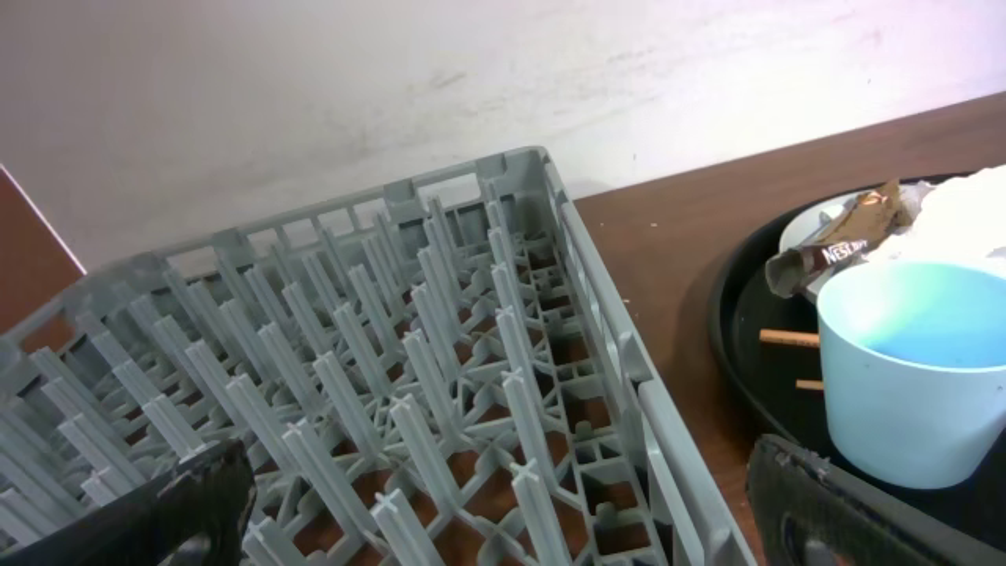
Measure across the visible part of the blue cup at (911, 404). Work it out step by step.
True span ≈ 10.0 cm
Edge pixels: (911, 261), (911, 486)
Span in pixels = 486 - 261 = 225 px
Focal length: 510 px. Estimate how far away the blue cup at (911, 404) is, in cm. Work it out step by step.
Depth = focal length × true span / span in pixels = 510 × 10.0 / 225 = 22.7 cm
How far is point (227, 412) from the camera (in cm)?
37.6
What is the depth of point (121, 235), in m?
0.63
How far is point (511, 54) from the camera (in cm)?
53.8
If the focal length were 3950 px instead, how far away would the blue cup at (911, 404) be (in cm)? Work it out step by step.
Depth = focal length × true span / span in pixels = 3950 × 10.0 / 225 = 175.6 cm
